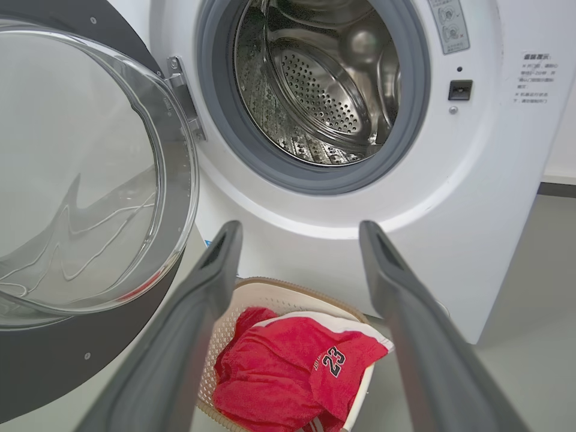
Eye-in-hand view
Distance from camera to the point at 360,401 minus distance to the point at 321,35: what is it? -326 mm
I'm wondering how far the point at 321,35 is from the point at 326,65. 66 mm
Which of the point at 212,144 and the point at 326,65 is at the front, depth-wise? The point at 212,144
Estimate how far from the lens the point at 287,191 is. 529 mm
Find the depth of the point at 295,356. 490 mm
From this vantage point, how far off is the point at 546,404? 464 mm
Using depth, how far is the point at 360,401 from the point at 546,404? 360 mm
